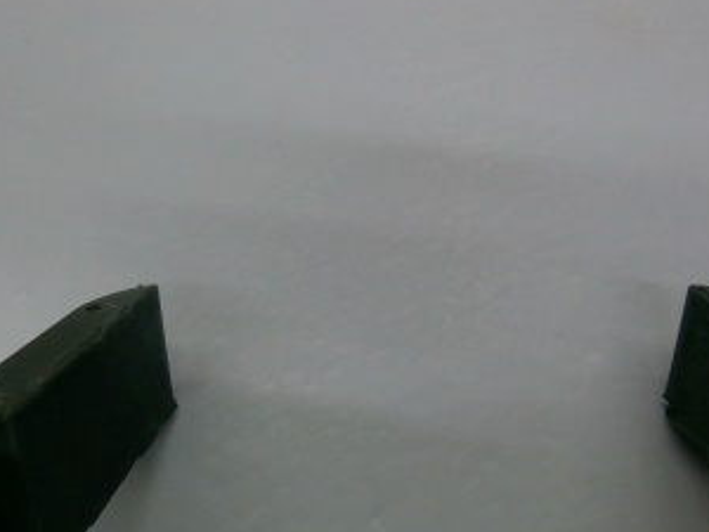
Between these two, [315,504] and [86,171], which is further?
[86,171]

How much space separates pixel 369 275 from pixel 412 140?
0.04 metres

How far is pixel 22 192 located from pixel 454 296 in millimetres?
107

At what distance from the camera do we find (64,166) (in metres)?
0.13

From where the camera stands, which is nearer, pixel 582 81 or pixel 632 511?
pixel 632 511

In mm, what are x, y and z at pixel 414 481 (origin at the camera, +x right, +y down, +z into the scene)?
(11, 40, 93)

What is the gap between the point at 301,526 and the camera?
0.09 m

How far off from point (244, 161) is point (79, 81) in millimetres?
57

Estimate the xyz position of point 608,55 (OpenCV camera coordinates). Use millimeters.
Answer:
(72, -59, 142)

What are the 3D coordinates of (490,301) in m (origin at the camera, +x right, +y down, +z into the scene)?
(0.029, 0.008, 0.109)

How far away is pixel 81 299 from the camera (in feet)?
0.35

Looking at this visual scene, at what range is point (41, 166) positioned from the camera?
13.1 centimetres

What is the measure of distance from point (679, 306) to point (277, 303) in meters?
0.08

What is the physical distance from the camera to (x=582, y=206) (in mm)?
119

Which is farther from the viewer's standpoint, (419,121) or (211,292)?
(419,121)

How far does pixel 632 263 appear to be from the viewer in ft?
0.35

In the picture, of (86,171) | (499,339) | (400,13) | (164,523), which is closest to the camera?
(164,523)

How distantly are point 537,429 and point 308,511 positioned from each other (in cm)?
4.6

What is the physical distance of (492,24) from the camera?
149mm

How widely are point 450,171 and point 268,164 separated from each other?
4.5 centimetres

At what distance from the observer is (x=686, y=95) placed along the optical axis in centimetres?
13.5

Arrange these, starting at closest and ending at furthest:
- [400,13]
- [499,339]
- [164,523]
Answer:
[164,523] → [499,339] → [400,13]

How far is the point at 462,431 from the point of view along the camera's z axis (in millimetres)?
97
